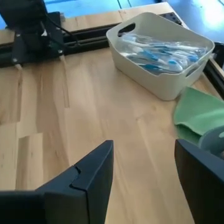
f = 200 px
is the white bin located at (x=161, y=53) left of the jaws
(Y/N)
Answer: N
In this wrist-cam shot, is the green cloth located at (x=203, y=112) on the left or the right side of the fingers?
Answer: right
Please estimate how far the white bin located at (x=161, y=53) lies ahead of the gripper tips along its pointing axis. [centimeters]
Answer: 33
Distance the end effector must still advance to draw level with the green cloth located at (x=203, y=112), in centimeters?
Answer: 25
